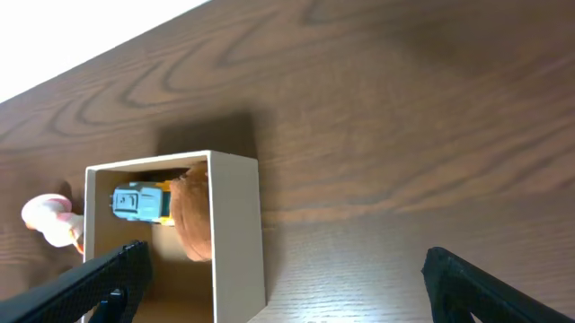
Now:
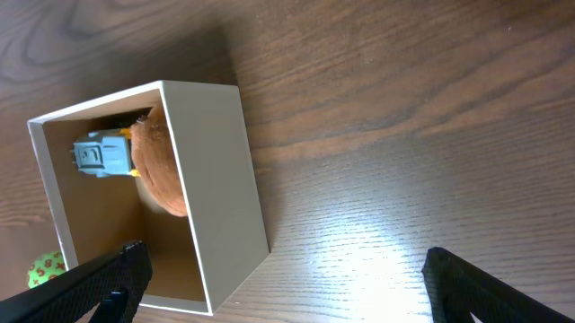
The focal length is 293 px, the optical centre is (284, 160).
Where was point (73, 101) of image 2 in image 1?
[111, 155]
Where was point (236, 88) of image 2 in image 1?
[256, 161]
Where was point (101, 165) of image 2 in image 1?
[135, 210]
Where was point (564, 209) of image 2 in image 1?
[505, 280]
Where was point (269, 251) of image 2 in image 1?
[266, 304]
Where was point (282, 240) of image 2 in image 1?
[278, 294]
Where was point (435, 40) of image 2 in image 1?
[407, 144]
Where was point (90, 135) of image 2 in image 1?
[130, 184]
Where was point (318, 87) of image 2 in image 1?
[320, 167]
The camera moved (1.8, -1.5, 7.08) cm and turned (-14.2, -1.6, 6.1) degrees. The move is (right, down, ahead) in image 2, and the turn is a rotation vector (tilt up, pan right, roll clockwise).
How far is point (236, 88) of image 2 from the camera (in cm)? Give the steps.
In image 1: (256, 161)
Lens distortion: small
Corrected for the turn = (256, 161) rotated by (14.2, 1.6, -6.1) degrees = (260, 90)
Disparity in x = 260 - 236 = 24 px
Pixels from centre = 260 - 284 = -24 px
Depth = (focal length * move right - pixels from centre * move ahead) / disparity = (293 * 1.8 - (-24) * 7.08) / 24 = (527.4 - (-169.92)) / 24 = 697.32 / 24 = 29.1 cm
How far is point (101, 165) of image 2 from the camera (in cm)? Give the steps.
In image 1: (135, 210)
Lens distortion: small
Corrected for the turn = (135, 210) rotated by (14.2, 1.6, -6.1) degrees = (150, 151)
Disparity in x = 150 - 101 = 49 px
Pixels from centre = 150 - 284 = -134 px
Depth = (focal length * move right - pixels from centre * move ahead) / disparity = (293 * 1.8 - (-134) * 7.08) / 49 = (527.4 - (-948.72)) / 49 = 1476.12 / 49 = 30.1 cm
